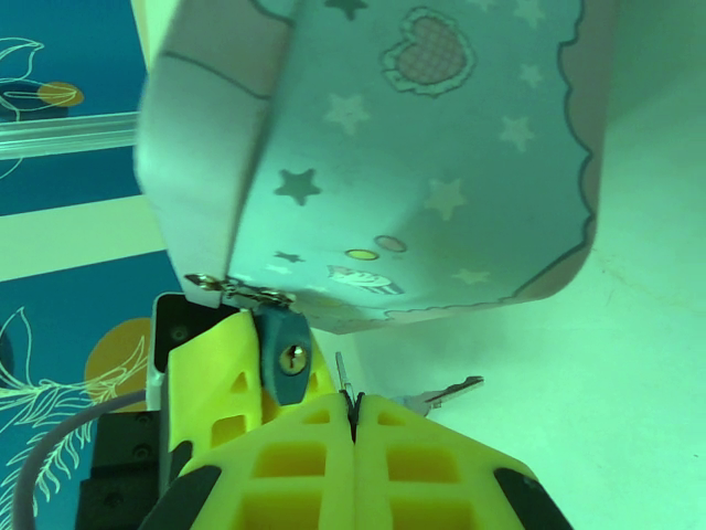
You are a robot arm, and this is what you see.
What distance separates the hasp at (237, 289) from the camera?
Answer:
approx. 13.1 centimeters
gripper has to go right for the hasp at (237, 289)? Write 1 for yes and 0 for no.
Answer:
0
